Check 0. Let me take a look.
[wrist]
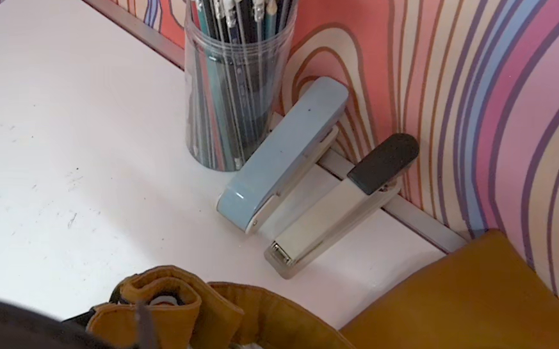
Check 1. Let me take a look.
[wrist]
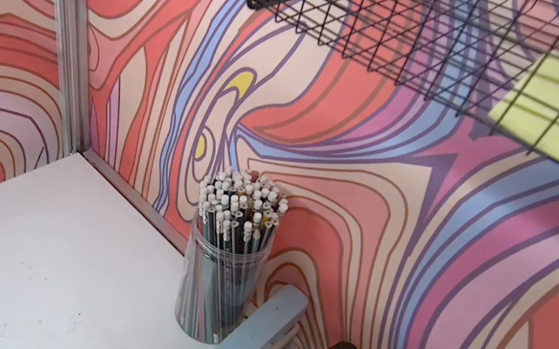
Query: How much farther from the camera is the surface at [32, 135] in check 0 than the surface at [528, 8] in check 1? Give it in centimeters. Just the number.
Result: 8.0
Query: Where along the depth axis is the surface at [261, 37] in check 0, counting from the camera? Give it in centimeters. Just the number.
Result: 34.2
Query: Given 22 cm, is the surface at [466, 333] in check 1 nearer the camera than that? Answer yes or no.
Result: no
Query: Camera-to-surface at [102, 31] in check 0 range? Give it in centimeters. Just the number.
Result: 52.8
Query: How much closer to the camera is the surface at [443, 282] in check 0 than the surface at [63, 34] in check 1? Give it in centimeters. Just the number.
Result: 19.7
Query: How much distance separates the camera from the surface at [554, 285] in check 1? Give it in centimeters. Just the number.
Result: 39.3
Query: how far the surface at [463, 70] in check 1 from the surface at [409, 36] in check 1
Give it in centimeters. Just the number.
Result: 4.8
